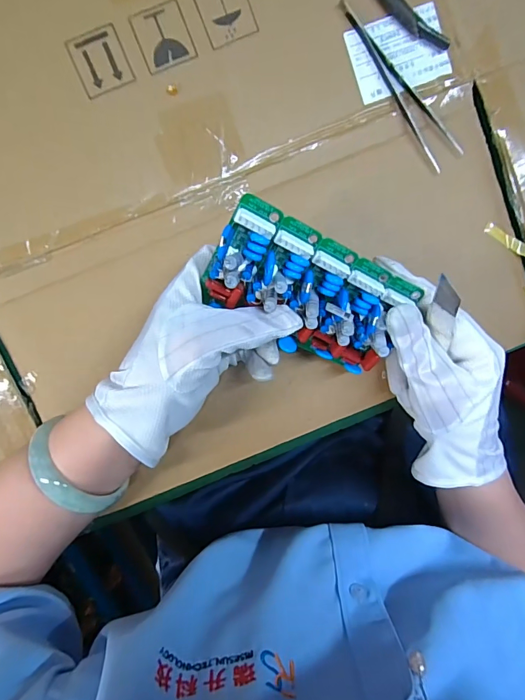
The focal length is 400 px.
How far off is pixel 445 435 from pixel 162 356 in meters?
0.19

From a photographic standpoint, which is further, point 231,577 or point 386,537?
point 386,537

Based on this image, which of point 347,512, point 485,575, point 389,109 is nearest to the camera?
point 485,575

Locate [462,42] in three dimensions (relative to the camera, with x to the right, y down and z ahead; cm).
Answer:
(14.5, -22.3, 29.8)

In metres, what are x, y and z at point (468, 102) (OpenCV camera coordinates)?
(0.154, -0.184, 0.305)

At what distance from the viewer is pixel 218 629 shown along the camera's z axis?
0.23 metres

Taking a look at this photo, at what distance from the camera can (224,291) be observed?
254 mm

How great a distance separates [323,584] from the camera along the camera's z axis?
276 millimetres

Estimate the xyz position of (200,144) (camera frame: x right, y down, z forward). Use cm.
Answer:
(-4.5, -14.9, 29.7)

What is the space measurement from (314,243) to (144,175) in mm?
145

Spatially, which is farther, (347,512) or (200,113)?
(347,512)

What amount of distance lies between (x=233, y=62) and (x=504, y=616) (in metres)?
0.41

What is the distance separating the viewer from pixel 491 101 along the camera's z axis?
0.30 meters

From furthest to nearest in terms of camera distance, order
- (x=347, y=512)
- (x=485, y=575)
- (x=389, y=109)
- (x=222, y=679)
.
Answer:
1. (x=347, y=512)
2. (x=389, y=109)
3. (x=485, y=575)
4. (x=222, y=679)

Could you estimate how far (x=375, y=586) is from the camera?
27.7cm

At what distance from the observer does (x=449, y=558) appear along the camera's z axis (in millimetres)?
312

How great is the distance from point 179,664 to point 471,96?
1.366 feet

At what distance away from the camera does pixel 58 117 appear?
11.39 inches

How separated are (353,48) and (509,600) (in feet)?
1.28

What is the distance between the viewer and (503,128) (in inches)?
11.88

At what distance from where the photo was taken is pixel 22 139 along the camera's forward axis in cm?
28.9

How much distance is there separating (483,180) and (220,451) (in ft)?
0.95
